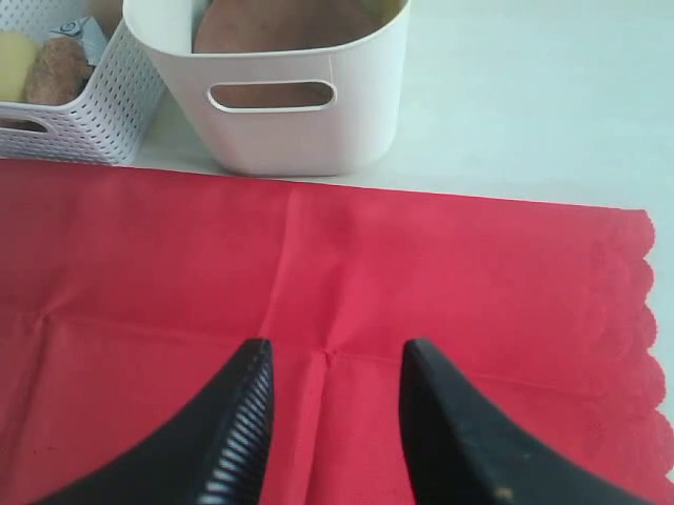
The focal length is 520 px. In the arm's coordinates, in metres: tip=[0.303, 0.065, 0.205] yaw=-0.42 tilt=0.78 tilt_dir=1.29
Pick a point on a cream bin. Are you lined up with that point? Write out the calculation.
Cream bin: at (300, 136)
Going straight down, the gripper lands at: (376, 432)
Gap right in the image ~ -0.049 m
Gap up in the image ~ 0.190 m
Image right, in the arm's axes = (cos(yaw), sin(yaw)) = (cos(-0.42), sin(-0.42)) = (0.913, -0.408)
Image up, in the arm's axes = (-sin(yaw), cos(yaw)) = (0.408, 0.913)
Move = gap right * image right + gap up * image up = -0.049 * (0.913, -0.408) + 0.190 * (0.408, 0.913) = (0.033, 0.193) m
Goal = tip + move = (0.303, 0.065) + (0.033, 0.193) = (0.336, 0.258) m
Length of the move = sqrt(0.033**2 + 0.193**2) = 0.196 m
Lined up (within 0.02 m)? 0.196 >= 0.02, so no
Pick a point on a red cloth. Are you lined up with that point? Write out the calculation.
Red cloth: at (337, 262)
Going straight down, the gripper lands at: (376, 432)
Gap right in the image ~ -0.027 m
Gap up in the image ~ 0.114 m
Image right, in the arm's axes = (cos(yaw), sin(yaw)) = (cos(-0.42), sin(-0.42)) = (0.913, -0.408)
Image up, in the arm's axes = (-sin(yaw), cos(yaw)) = (0.408, 0.913)
Move = gap right * image right + gap up * image up = -0.027 * (0.913, -0.408) + 0.114 * (0.408, 0.913) = (0.022, 0.115) m
Goal = tip + move = (0.303, 0.065) + (0.022, 0.115) = (0.325, 0.180) m
Length of the move = sqrt(0.022**2 + 0.115**2) = 0.117 m
Lined up (within 0.02 m)? 0.117 >= 0.02, so no
